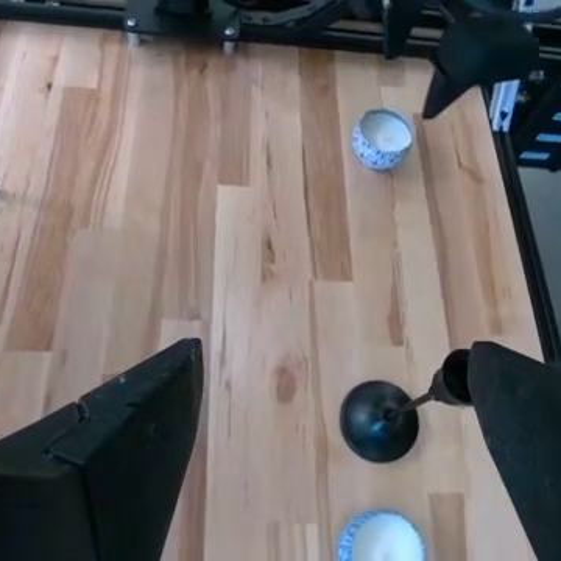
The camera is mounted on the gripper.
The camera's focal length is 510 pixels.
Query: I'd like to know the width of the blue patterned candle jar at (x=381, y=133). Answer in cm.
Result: 6.3 centimetres
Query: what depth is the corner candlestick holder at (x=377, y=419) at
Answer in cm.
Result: 41.8 centimetres
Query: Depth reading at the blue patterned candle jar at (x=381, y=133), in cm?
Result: 53.3 centimetres
